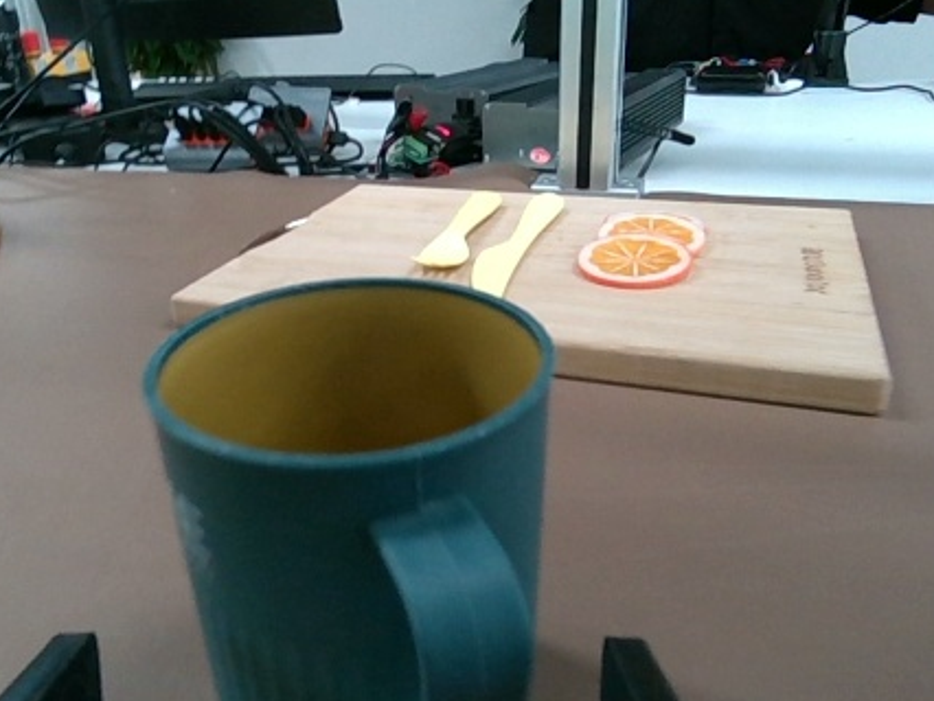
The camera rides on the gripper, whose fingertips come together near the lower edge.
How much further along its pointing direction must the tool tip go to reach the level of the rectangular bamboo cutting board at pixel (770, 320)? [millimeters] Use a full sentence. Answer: The gripper's remaining advance to be level with the rectangular bamboo cutting board at pixel (770, 320) is 214 mm.
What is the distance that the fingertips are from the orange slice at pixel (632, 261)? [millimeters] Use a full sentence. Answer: The orange slice at pixel (632, 261) is located 317 mm from the end effector's fingertips.
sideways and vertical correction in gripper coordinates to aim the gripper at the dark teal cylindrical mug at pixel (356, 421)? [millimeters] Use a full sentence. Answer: Aligning the claw with the dark teal cylindrical mug at pixel (356, 421) in the end effector's frame takes 2 mm to the left and 43 mm up.
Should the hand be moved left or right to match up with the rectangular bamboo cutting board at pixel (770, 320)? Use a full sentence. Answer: The rectangular bamboo cutting board at pixel (770, 320) is positioned to the gripper's right.
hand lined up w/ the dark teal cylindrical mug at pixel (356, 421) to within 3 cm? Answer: No
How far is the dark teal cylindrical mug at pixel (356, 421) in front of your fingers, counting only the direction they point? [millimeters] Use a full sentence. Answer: In the pointing direction, the distance still to close between the jaws and the dark teal cylindrical mug at pixel (356, 421) is 56 mm.
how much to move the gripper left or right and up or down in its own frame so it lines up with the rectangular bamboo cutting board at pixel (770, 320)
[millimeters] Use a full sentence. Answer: Aligning the claw with the rectangular bamboo cutting board at pixel (770, 320) in gripper coordinates takes 171 mm to the right and 63 mm up.
